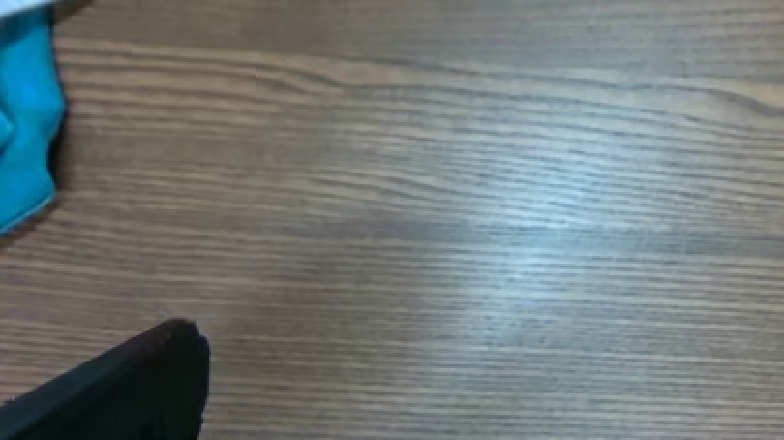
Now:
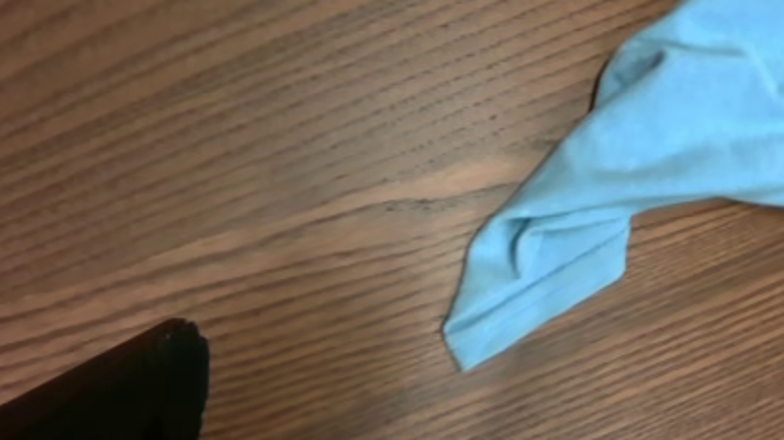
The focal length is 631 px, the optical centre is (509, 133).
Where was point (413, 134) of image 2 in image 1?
[764, 51]
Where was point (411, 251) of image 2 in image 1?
[740, 136]
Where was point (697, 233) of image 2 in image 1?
out of view
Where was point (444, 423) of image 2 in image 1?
[730, 272]
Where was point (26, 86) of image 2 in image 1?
out of view
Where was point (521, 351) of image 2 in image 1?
out of view
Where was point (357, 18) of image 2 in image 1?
out of view
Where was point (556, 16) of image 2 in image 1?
out of view
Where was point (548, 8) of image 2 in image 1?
out of view
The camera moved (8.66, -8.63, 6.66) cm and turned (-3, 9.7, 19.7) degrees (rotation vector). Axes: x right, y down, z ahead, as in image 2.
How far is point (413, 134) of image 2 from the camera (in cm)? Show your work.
In image 1: (764, 51)
Lens distortion: small
With the camera's turn undone = (764, 51) rotated by (3, -9.7, -19.7) degrees = (605, -38)
Shift in x = 605 − 413 = 192 px
Pixels from centre = 605 − 509 = 96 px
Depth = (focal length × move right − pixels from centre × move ahead) ÷ shift = (631 × 8.66 − 96 × 6.66) ÷ 192 = (5464.46 − 639.36) ÷ 192 = 4825.1 ÷ 192 = 25.1 cm
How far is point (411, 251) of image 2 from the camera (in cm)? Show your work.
In image 1: (740, 136)
Lens distortion: small
With the camera's turn undone = (740, 136) rotated by (3, -9.7, -19.7) degrees = (610, 47)
Shift in y = 47 − 251 = -204 px
Pixels from centre = 47 − 133 = -86 px
Depth = (focal length × move down − pixels from centre × move ahead) ÷ shift = (631 × (-8.63) − (-86) × 6.66) ÷ (-204) = (-5445.53 − (-572.76)) ÷ (-204) = -4872.77 ÷ (-204) = 23.9 cm
